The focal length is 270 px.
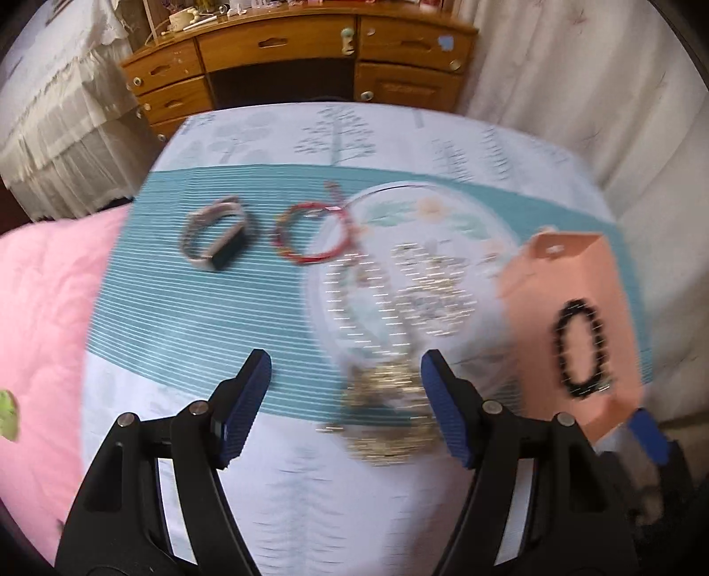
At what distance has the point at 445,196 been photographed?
0.243m

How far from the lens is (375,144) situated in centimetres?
27.2

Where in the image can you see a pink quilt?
(40, 319)

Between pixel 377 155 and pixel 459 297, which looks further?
pixel 377 155

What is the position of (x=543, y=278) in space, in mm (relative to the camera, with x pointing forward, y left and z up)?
(207, -184, 0)

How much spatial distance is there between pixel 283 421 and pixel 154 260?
0.618ft

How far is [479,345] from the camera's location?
0.186 meters

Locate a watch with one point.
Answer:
(217,239)

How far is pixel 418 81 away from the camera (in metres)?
0.665

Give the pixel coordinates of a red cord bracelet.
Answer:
[310, 235]

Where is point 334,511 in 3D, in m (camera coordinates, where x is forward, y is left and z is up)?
(0.137, 0.008, -0.161)

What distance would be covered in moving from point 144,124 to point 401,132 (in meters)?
1.085

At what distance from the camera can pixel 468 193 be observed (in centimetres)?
24.7

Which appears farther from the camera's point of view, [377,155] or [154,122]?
[154,122]

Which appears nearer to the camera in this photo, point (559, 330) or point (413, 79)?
point (559, 330)

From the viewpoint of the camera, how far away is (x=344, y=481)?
147mm

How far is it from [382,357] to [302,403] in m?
0.064

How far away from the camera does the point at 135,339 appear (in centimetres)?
18.1

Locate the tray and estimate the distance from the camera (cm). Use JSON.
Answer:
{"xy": [532, 301], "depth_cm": 19.7}

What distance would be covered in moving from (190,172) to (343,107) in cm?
20.8

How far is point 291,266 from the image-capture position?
0.691 ft
